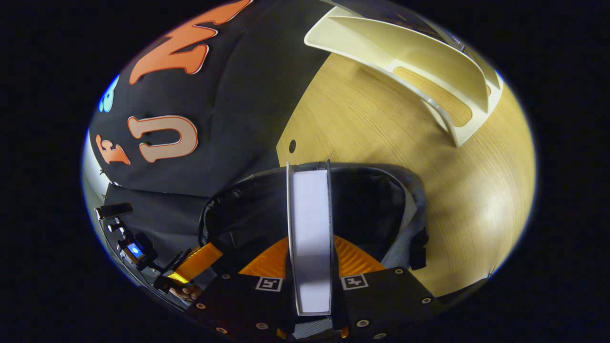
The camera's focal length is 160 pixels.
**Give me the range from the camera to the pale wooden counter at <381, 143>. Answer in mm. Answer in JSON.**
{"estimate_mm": 258}

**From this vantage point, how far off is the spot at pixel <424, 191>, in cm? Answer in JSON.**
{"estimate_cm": 18.3}

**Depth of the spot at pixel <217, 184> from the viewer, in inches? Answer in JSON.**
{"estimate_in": 32.9}

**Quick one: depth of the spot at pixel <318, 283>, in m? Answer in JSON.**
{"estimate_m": 0.100}

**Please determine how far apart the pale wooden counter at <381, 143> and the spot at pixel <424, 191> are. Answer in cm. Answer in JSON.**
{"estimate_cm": 12.8}

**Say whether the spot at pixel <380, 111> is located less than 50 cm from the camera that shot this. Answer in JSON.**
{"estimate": true}

